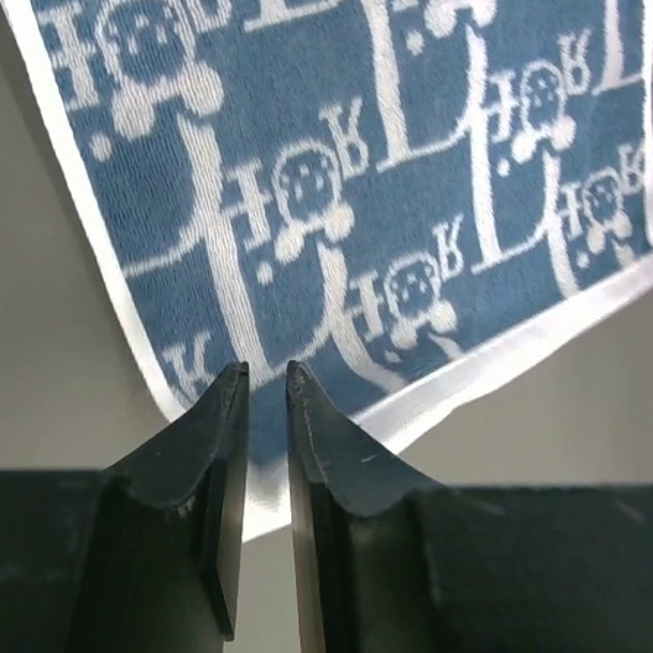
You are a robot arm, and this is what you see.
**Question:** Along the gripper's forward direction, how far do the fingertips have left to the blue towel seen at (366, 166)?
**Answer:** approximately 3.5 in

**Question:** Relative to the gripper, how far over to the left or right is the blue towel seen at (366, 166)?
**Answer:** right 1.4 in

